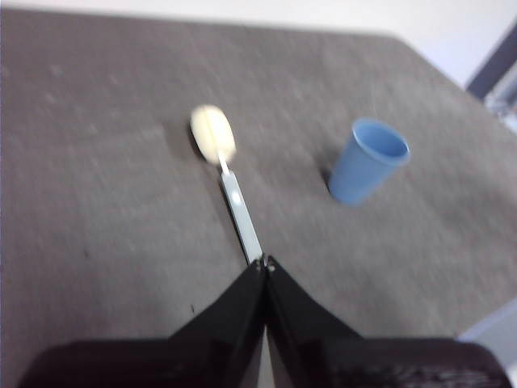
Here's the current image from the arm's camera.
**Range to the brush handle, in cm? Format: JSON**
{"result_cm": 42.6}

**What forward advance puts the fingertips level with the cup, in cm? Format: JSON**
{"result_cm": 34.2}

**Relative to the hand, does the cup fall on the left or right? Format: JSON**
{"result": "right"}

